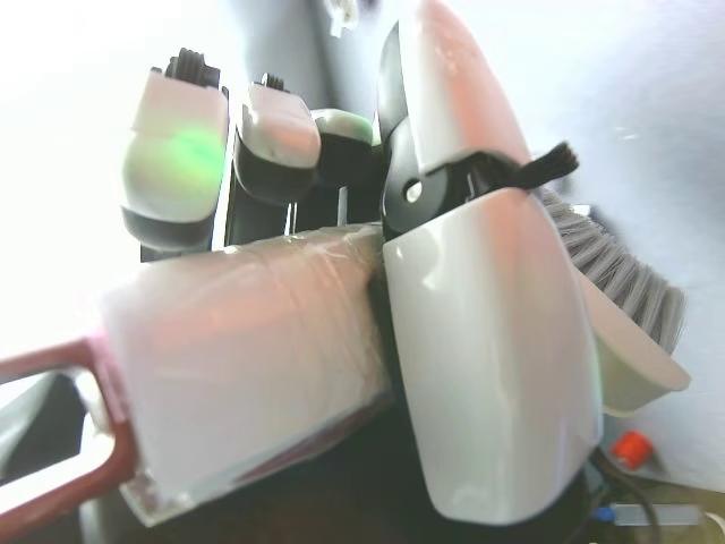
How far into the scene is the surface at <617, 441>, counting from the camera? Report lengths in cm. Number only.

37.3

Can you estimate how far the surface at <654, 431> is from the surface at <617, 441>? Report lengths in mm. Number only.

52

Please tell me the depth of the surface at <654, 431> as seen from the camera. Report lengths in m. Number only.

0.329

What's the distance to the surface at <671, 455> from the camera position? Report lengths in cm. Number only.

32.8

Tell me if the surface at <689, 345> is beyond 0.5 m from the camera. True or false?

false

